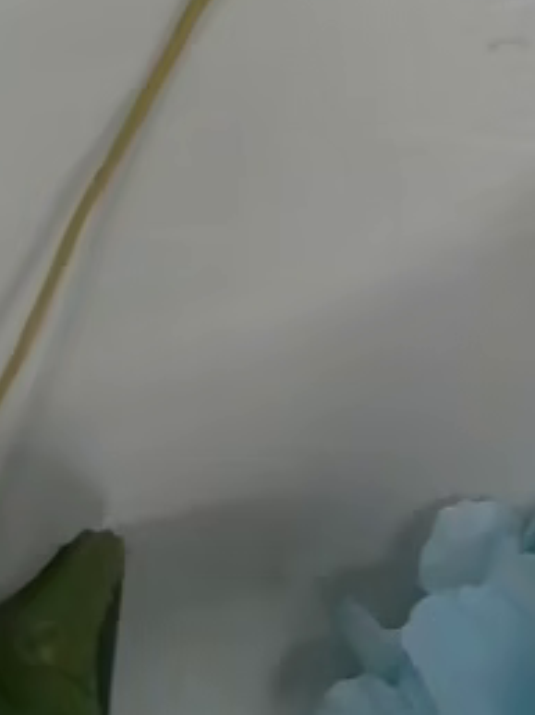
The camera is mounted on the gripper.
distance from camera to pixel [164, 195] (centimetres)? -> around 21.8 centimetres
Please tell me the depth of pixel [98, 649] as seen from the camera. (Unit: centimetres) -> around 25.9 centimetres
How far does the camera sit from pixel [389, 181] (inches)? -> around 8.6 inches
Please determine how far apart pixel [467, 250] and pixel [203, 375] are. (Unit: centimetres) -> around 6.3 centimetres
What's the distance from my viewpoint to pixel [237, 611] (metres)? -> around 0.279 metres
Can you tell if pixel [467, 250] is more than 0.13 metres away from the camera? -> yes
